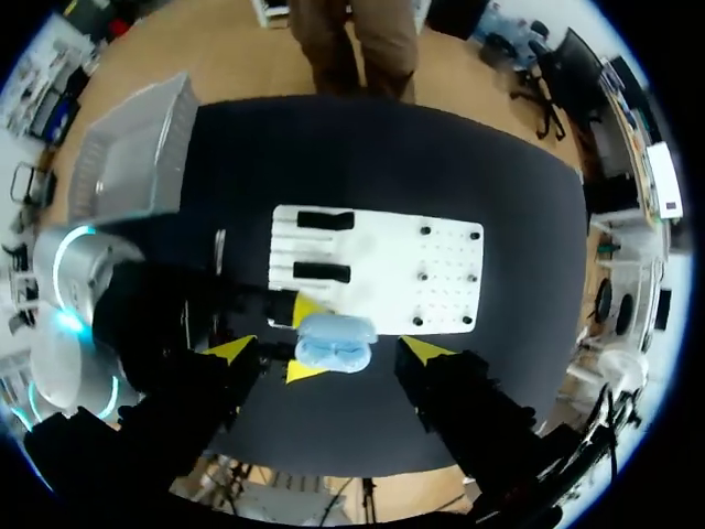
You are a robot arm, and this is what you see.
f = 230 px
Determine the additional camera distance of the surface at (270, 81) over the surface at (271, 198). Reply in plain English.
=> Around 74.5 cm deeper.
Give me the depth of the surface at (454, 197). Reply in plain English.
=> I'd estimate 30.0 cm.
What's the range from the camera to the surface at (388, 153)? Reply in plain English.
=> Somewhere near 29.9 cm.
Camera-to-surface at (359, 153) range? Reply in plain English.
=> Maybe 29.9 cm.
